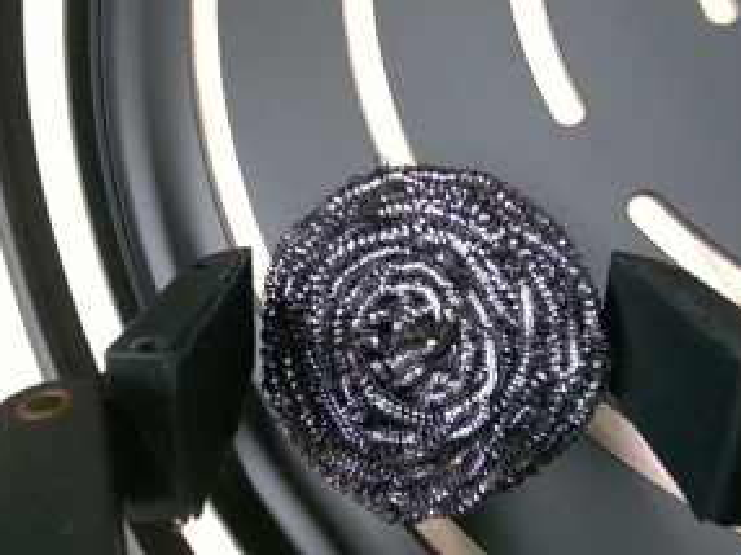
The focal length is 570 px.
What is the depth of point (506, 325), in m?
0.071
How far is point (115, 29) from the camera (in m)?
0.147
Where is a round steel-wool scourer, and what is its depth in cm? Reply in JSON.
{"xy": [436, 359], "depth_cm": 7.1}
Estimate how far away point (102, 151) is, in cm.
14.1
